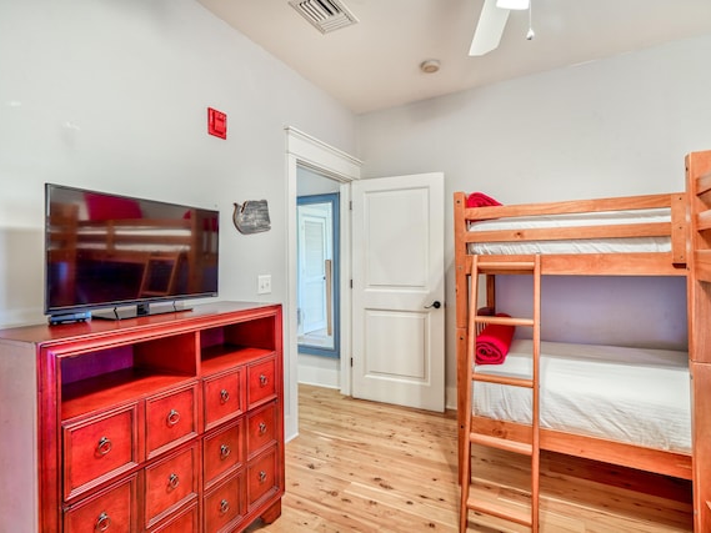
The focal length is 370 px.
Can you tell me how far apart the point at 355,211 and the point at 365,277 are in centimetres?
63

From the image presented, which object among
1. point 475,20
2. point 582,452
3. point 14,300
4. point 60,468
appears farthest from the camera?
point 475,20

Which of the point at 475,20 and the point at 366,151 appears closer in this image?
the point at 475,20

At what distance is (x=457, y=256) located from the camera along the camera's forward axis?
2161mm

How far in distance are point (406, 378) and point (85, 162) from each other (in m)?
2.71

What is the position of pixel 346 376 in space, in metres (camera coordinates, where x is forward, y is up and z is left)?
(3.56, -1.06, 0.08)

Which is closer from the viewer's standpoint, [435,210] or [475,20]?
[475,20]

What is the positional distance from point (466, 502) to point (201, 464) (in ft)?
3.99

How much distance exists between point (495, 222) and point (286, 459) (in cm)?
201

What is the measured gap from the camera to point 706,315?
1.47m

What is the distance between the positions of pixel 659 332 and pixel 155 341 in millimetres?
3111

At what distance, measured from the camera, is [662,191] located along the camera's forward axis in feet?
8.05

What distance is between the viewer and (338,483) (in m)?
2.14

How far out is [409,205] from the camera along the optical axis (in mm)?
3224

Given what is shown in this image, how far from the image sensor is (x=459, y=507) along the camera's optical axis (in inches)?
74.8

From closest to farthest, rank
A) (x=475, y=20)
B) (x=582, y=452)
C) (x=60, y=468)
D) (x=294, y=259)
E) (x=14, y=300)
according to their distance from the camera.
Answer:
(x=60, y=468)
(x=14, y=300)
(x=582, y=452)
(x=475, y=20)
(x=294, y=259)

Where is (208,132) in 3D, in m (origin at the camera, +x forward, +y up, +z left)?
(2.13, 0.76, 0.83)

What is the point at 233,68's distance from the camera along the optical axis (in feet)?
7.52

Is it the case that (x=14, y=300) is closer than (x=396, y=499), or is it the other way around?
(x=14, y=300)

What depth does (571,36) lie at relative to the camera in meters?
2.36

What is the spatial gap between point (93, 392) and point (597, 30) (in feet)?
10.8

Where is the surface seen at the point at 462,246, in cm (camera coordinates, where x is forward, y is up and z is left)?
(214, 12, -63)

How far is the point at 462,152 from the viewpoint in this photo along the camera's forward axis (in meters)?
3.16
